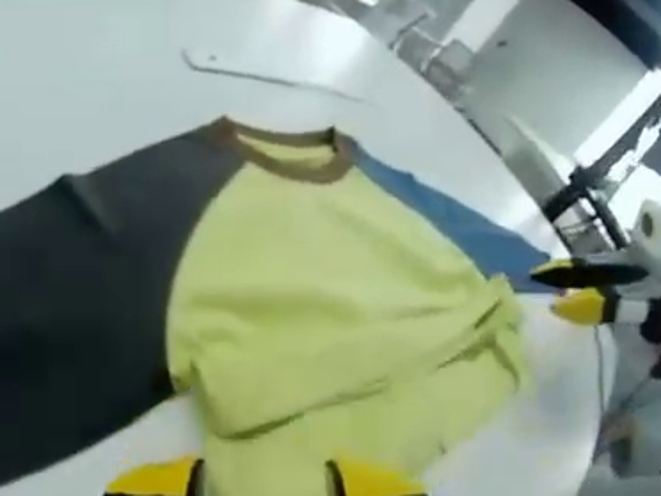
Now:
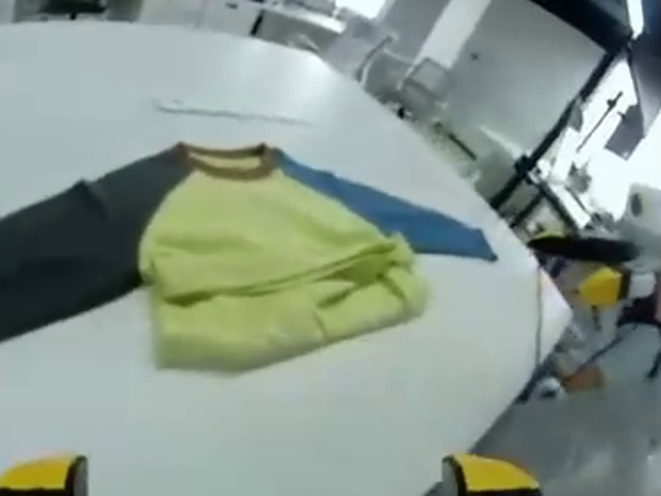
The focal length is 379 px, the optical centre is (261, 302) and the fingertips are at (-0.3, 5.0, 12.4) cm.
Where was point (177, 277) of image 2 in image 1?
[231, 378]
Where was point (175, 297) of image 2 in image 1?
[231, 426]
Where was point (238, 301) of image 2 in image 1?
[327, 414]
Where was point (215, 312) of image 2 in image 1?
[293, 441]
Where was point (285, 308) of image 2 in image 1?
[395, 421]
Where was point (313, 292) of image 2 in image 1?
[430, 389]
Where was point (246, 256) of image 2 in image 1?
[336, 327]
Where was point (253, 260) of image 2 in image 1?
[347, 334]
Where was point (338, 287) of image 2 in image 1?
[450, 368]
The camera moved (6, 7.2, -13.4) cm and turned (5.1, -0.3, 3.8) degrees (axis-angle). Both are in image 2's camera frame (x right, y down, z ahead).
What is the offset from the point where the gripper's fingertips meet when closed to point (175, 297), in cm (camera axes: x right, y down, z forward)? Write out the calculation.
Match in image 1: (231, 426)
Lens distortion: small
Corrected for the turn = (231, 426) rotated by (-5.1, 0.3, -3.8) degrees = (242, 466)
Shift in y = 466 - 297 = 169 px
Pixels from centre = 466 - 302 = 164 px
Depth = (focal length * move down - pixels from centre * move ahead) / shift = (379 * 7.2 - 164 * (-13.4)) / 169 = (2728.8 - (-2197.6)) / 169 = 4926.4 / 169 = 29.2 cm
Right of the camera ≈ -6.8 cm
Down from the camera ≈ -0.4 cm
From the fingertips = (right, down, depth) - fingertips = (-6.8, -0.4, 29.2) - (-0.3, 5.0, 12.4) = (-6.5, -5.4, 16.8) cm
Would the fingertips close on that exact spot? no
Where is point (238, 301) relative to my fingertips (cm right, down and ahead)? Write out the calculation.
Match in image 1: (327, 414)
Lens distortion: small
Corrected for the turn = (327, 414) rotated by (-5.1, 0.3, -3.8) degrees = (340, 447)
Shift in y = 447 - 301 = 146 px
Pixels from centre = 447 - 302 = 145 px
Depth = (focal length * move down - pixels from centre * move ahead) / shift = (379 * 7.2 - 145 * (-13.4)) / 146 = (2728.8 - (-1943)) / 146 = 4671.8 / 146 = 32.0 cm
Right of the camera = (x - centre x) * depth / focal length = (238 - 261) * 32.0 / 379 = -1.9 cm
Down from the camera = (y - centre y) * depth / focal length = (301 - 302) * 32.0 / 379 = -0.1 cm
From the fingertips = (right, down, depth) - fingertips = (-1.9, -0.1, 32.0) - (-0.3, 5.0, 12.4) = (-1.6, -5.1, 19.6) cm
Would the fingertips close on that exact spot? no
